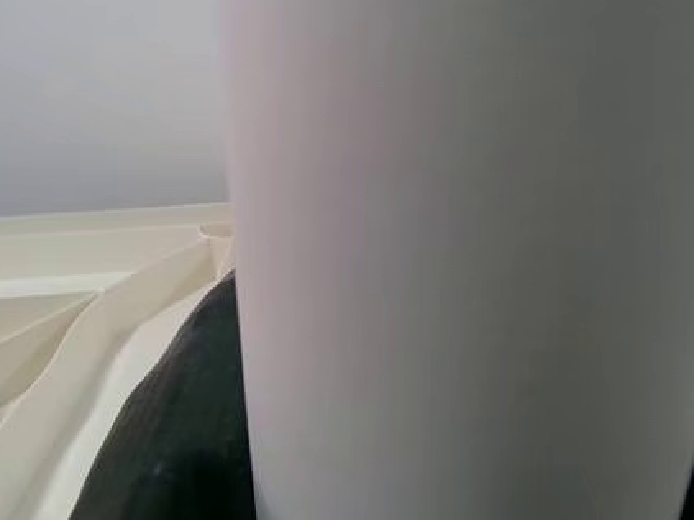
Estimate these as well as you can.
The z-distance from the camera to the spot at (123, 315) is 42.3cm.
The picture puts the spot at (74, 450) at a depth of 30.1cm.
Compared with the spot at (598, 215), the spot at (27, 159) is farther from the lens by 56.6cm.
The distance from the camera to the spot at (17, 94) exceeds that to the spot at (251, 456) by 53.5cm.
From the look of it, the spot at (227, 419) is 6.2cm from the camera.
